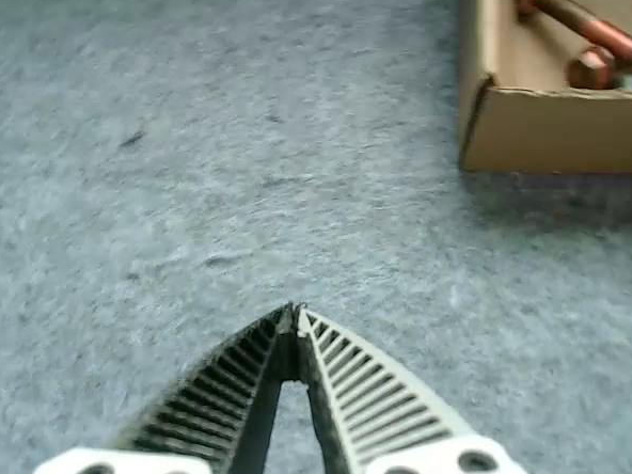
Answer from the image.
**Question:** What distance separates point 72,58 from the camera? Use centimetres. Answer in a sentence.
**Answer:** Point 72,58 sits 26.5 cm from the camera.

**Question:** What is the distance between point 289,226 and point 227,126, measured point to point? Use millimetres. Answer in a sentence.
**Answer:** As the crow flies, point 289,226 to point 227,126 is 64 mm.

